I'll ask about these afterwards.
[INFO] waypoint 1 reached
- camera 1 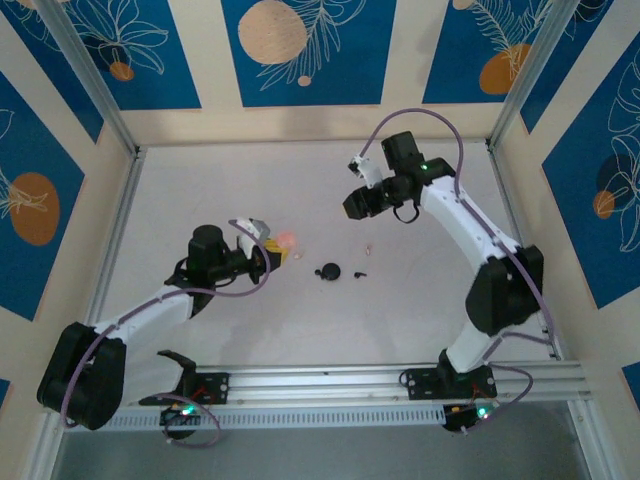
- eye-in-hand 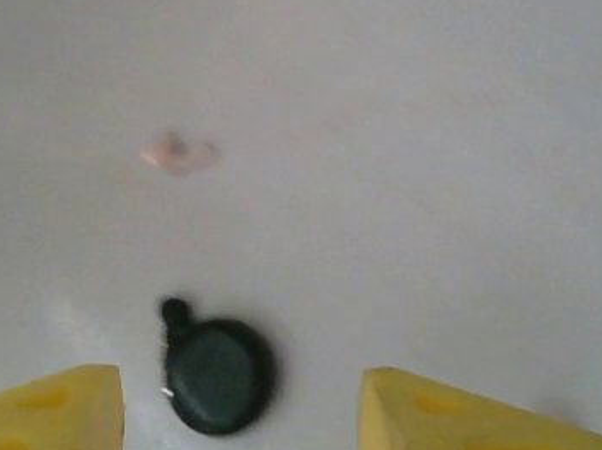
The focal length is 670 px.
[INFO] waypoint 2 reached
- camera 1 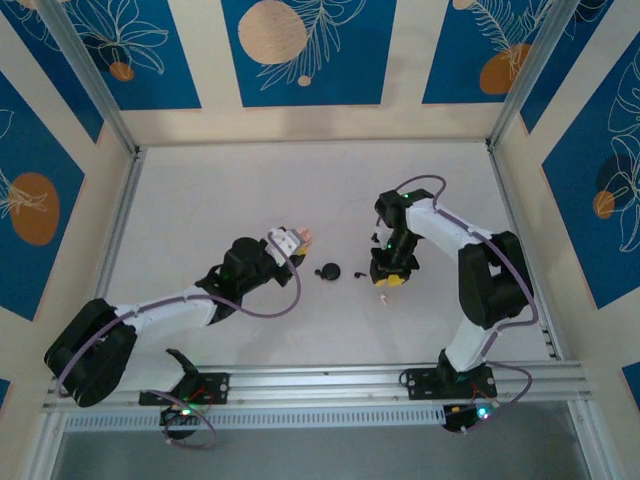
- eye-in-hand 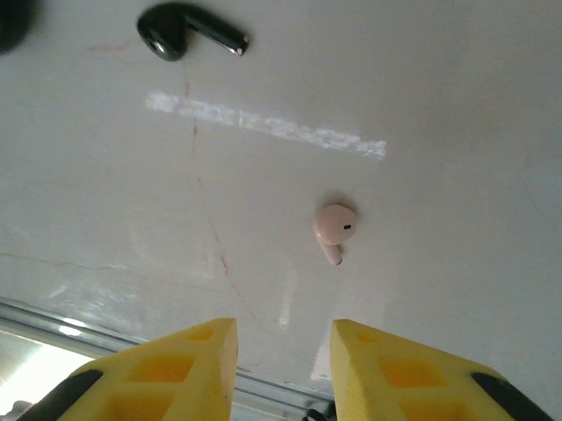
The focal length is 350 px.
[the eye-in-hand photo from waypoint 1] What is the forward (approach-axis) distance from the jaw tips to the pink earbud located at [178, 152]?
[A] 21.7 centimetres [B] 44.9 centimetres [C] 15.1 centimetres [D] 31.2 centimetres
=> [A]
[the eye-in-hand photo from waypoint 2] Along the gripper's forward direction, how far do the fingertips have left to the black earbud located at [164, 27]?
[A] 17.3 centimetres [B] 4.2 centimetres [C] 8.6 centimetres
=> [B]
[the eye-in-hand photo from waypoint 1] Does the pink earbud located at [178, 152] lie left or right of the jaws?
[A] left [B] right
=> [A]
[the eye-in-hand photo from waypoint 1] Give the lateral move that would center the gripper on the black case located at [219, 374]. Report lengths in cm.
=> 0.8 centimetres to the left
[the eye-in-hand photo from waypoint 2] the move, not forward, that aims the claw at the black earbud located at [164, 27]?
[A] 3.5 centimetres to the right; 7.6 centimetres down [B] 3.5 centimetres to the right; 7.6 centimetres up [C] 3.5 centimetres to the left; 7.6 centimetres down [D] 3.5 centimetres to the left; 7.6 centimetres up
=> [D]
